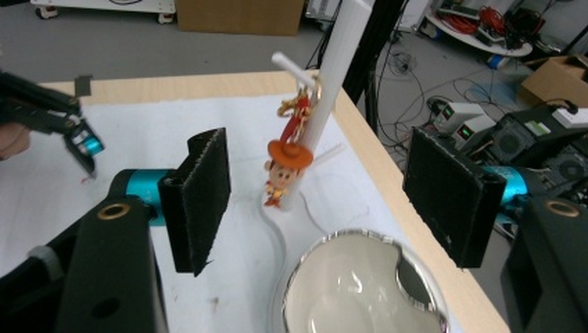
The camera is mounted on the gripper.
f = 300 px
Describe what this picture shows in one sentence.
A wrist-camera view of an open gripper with black pads over a white-covered table, where a small cowboy-hatted figure keychain hangs on a white stand near a shiny round bowl, with cables and equipment on the floor behind.
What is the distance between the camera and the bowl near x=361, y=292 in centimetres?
29.6 cm
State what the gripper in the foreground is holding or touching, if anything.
Nothing; its jaws are open
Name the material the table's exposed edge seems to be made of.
Light-coloured wood
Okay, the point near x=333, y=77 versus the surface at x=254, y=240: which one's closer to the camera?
the point near x=333, y=77
